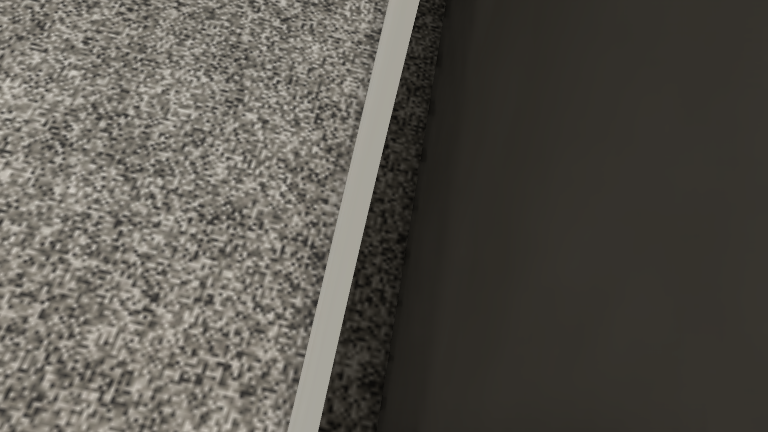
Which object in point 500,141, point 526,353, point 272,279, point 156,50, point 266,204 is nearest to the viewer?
point 526,353

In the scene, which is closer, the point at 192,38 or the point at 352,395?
the point at 352,395

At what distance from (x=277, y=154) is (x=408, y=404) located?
0.56 metres

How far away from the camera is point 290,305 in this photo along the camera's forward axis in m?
0.99

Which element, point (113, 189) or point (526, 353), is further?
point (113, 189)

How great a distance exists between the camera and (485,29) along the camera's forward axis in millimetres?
790

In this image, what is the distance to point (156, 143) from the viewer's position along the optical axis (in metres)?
1.10

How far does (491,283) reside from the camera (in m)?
0.48

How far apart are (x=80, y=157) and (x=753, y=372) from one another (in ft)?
3.49

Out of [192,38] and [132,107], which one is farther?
[192,38]

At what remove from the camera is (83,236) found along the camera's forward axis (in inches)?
38.85

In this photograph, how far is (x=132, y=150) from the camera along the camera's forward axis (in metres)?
1.08

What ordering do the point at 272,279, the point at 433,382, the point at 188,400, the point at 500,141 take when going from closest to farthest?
the point at 500,141 < the point at 433,382 < the point at 188,400 < the point at 272,279

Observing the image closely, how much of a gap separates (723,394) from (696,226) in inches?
2.38

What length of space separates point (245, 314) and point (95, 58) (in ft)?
1.83

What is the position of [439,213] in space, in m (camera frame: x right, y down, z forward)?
(0.068, -0.003, 0.810)

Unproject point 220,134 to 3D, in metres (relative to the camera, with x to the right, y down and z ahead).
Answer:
(-0.280, -0.140, 1.129)

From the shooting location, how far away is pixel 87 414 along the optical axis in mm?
859

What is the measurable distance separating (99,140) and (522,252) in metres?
0.87

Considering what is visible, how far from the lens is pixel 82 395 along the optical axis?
2.855 ft

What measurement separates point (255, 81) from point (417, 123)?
1.006 feet

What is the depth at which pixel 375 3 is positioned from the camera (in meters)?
1.37

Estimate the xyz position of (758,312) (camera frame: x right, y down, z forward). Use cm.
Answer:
(10.5, 2.7, 18.5)
